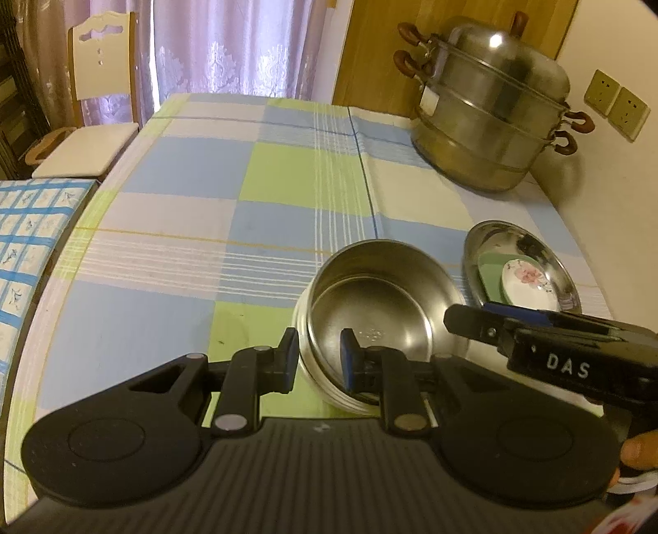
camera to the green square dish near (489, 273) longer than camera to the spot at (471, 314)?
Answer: Yes.
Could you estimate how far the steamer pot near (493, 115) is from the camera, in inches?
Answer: 14.9 inches.
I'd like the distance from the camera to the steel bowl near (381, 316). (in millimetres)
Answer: 218 millimetres.
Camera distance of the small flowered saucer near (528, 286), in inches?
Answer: 14.3 inches.
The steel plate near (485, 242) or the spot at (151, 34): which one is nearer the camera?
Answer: The steel plate near (485, 242).
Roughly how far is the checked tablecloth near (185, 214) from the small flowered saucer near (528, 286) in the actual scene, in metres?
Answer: 0.474 metres.
